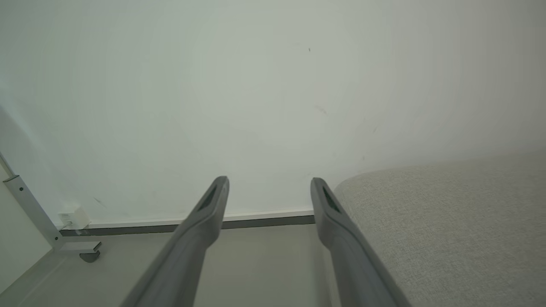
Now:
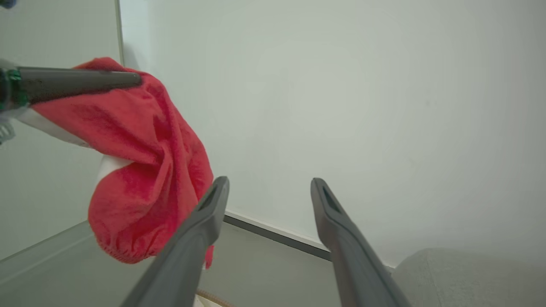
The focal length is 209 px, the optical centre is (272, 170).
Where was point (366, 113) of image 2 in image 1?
[255, 75]
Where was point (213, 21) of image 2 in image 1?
[56, 12]
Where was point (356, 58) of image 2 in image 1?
[227, 19]
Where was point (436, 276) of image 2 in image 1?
[344, 205]
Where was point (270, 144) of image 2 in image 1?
[174, 134]
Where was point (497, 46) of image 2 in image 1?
out of view
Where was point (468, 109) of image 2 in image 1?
[341, 48]
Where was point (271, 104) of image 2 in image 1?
[159, 90]
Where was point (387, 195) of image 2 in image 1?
[301, 149]
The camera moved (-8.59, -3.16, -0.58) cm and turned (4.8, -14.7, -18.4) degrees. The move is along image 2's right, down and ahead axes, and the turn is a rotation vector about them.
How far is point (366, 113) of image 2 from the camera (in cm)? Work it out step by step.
Match in image 1: (255, 75)
Lens distortion: small
With the camera's turn undone = (255, 75) rotated by (-4.8, 14.7, 18.4) degrees = (336, 101)
Disparity in x = 336 - 366 = -30 px
Pixels from centre = 336 - 272 = 64 px
Depth = (focal length * move right - pixels from centre * move ahead) / disparity = (209 * (-8.59) - 64 * (-0.58)) / (-30) = (-1795.31 - (-37.12)) / (-30) = -1758.19 / (-30) = 58.6 cm
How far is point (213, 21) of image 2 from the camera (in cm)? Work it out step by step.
Match in image 1: (56, 12)
Lens distortion: too large to triangulate
Depth by eye ~ 69.9 cm
